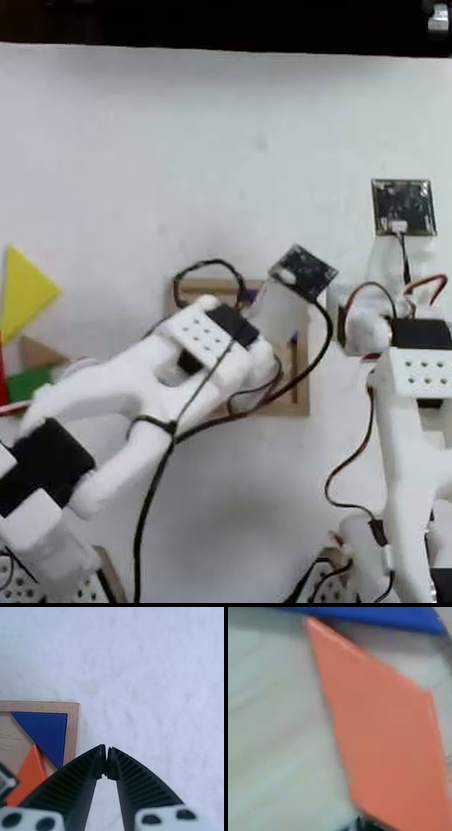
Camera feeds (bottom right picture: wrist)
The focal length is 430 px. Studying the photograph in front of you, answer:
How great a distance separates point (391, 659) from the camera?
0.104 metres

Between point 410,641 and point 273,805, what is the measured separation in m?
0.056

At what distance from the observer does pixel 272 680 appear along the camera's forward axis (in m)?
0.110

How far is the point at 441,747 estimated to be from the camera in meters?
0.107

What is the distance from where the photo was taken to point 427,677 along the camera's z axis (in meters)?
0.104

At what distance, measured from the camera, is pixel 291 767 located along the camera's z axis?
11.4 centimetres

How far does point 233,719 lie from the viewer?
0.372 ft

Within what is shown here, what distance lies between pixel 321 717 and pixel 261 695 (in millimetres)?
16

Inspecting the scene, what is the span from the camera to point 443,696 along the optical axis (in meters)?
0.104

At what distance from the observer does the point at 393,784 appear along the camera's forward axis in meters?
0.110

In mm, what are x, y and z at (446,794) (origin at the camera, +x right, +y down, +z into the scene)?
(28, 20, 108)

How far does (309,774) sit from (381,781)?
0.019 metres

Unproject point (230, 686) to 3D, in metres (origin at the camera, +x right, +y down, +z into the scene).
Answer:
(-0.027, -0.008, 0.112)

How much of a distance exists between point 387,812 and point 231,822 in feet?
0.140

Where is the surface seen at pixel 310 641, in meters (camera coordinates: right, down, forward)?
(-0.007, -0.018, 0.106)

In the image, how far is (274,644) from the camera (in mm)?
108

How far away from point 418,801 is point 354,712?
0.095 feet
